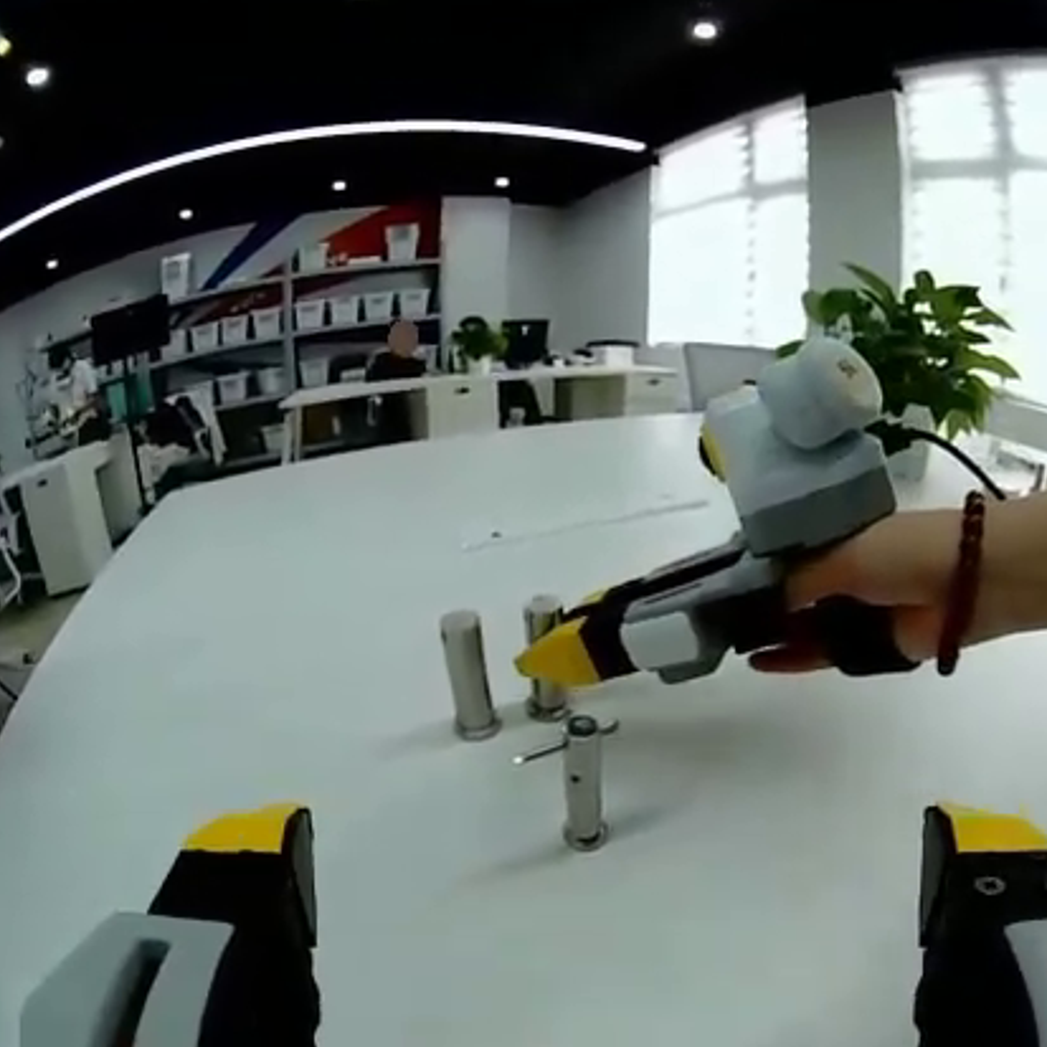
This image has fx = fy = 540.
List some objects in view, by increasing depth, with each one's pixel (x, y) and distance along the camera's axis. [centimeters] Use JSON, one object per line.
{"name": "red beaded bracelet", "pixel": [964, 581], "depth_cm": 15.6}
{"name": "silver metal cylinder", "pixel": [584, 736], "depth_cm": 17.5}
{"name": "silver metal cylinder", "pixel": [462, 642], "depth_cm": 23.9}
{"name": "silver metal cylinder", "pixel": [546, 700], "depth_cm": 27.2}
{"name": "green potted plant", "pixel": [926, 343], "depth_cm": 65.1}
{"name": "white desk", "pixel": [442, 406], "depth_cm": 273.6}
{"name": "green potted plant", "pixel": [477, 343], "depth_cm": 319.2}
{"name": "black monitor", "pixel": [526, 340], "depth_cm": 358.2}
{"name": "white storage bin", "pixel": [267, 320], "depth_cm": 386.3}
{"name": "white storage bin", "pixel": [234, 386], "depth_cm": 392.5}
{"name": "white storage bin", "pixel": [401, 242], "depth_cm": 424.2}
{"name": "white storage bin", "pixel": [376, 305], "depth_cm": 432.7}

